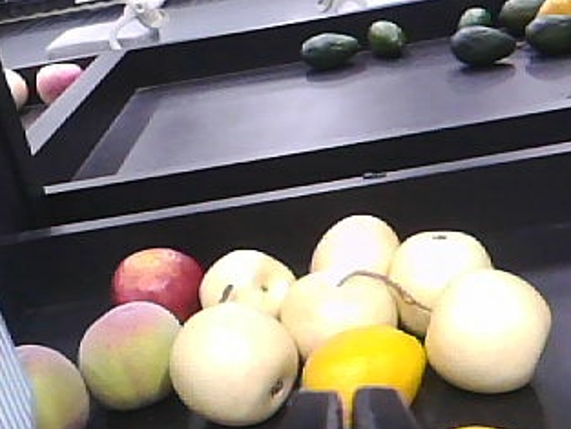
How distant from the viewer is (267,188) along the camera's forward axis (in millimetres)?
925

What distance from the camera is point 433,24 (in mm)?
1567

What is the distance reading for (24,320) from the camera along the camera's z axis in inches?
33.38

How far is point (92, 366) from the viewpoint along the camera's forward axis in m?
0.642

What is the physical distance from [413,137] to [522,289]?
0.347 metres

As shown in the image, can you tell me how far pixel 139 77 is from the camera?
63.23 inches

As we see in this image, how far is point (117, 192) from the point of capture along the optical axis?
93.0cm

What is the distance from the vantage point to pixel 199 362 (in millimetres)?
594

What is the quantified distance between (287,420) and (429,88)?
1.230 metres

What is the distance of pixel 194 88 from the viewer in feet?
5.093

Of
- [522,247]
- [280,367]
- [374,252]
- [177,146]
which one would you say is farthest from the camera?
[177,146]

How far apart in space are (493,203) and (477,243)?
153 millimetres

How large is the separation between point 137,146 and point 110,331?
651 mm

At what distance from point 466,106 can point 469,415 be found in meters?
0.675

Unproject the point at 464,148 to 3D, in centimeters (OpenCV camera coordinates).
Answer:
(18.0, -6.6, 90.1)

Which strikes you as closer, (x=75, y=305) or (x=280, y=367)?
(x=280, y=367)

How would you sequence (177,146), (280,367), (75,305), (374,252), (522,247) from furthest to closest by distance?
(177,146) → (75,305) → (522,247) → (374,252) → (280,367)

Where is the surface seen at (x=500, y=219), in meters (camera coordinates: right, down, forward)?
(0.196, 0.005, 0.814)

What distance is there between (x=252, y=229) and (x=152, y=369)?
0.701ft

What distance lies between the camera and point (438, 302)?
60.2cm

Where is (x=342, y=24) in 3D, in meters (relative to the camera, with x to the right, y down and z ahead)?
(0.099, -0.332, 1.582)

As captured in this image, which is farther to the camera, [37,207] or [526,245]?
[37,207]

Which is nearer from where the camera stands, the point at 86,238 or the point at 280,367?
the point at 280,367
